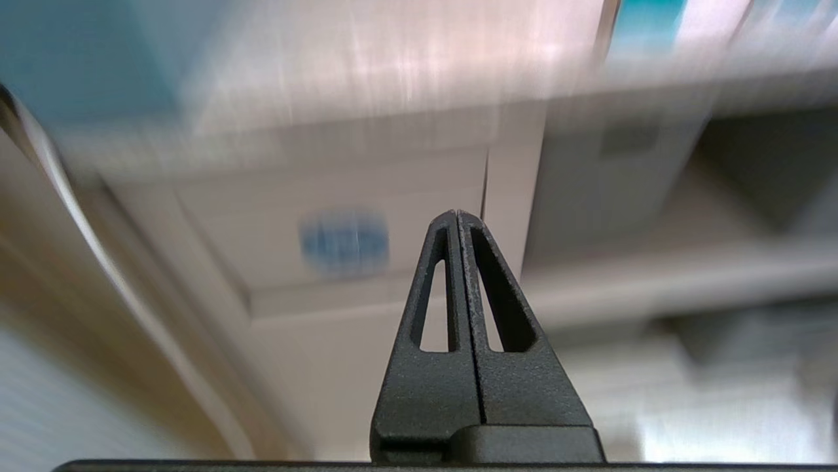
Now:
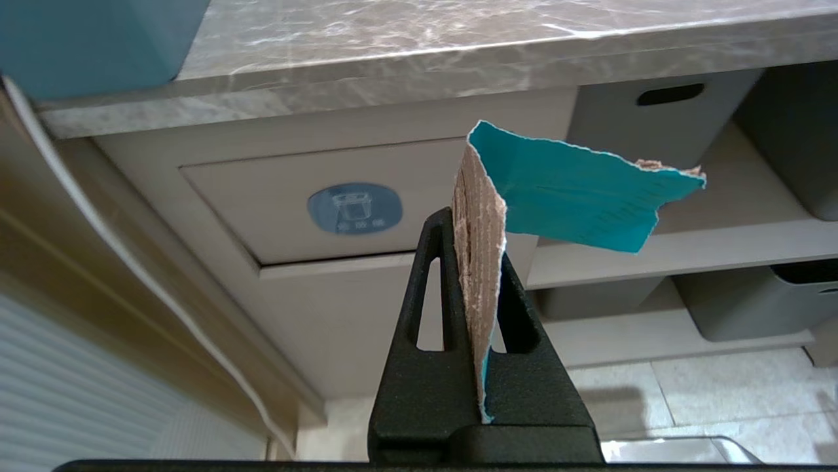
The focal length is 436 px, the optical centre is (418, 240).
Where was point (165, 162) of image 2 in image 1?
[171, 209]
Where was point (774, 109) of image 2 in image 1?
[726, 161]
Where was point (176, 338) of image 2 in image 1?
[167, 383]
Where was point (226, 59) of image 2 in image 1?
[235, 116]
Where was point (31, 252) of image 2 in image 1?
[40, 292]
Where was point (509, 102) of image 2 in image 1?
[481, 153]
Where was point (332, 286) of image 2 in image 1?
[322, 329]
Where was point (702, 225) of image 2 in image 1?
[671, 267]
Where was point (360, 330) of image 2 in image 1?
[348, 375]
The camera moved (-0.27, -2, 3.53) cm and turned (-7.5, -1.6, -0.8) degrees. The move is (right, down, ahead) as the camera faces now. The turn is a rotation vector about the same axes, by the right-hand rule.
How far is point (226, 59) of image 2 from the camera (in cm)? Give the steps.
In image 1: (235, 116)
Lens distortion: small
With the camera's turn undone = (235, 116) rotated by (7.5, 1.6, 0.8) degrees = (243, 51)
Disparity in x = 243 - 226 = 17 px
Pixels from centre = 243 - 418 = -175 px
Depth = (focal length × move right - pixels from centre × move ahead) / disparity = (436 × (-0.27) - (-175) × 3.53) / 17 = (-117.72 - (-617.75)) / 17 = 500.03 / 17 = 29.4 cm
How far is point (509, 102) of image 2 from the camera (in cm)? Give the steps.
In image 1: (481, 153)
Lens distortion: small
With the camera's turn undone = (481, 153) rotated by (7.5, 1.6, 0.8) degrees = (498, 92)
Disparity in x = 498 - 509 = -11 px
Pixels from centre = 498 - 418 = 80 px
Depth = (focal length × move right - pixels from centre × move ahead) / disparity = (436 × (-0.27) - 80 × 3.53) / (-11) = (-117.72 - 282.4) / (-11) = -400.12 / (-11) = 36.4 cm
